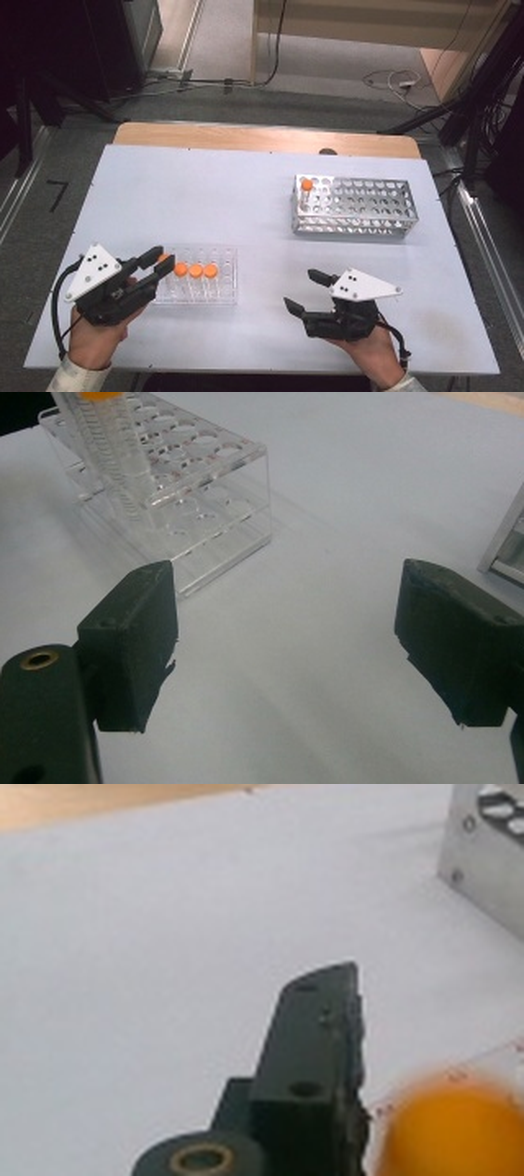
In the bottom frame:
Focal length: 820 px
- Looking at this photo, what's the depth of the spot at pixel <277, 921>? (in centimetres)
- 39.5 centimetres.
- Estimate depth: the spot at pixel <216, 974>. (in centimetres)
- 36.0 centimetres.
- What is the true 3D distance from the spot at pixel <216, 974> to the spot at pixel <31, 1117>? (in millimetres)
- 104 millimetres.
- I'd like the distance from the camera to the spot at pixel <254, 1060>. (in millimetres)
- 316 millimetres.
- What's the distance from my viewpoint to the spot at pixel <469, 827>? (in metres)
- 0.404 metres.
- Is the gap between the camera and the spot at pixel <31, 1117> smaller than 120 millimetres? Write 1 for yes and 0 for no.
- 0
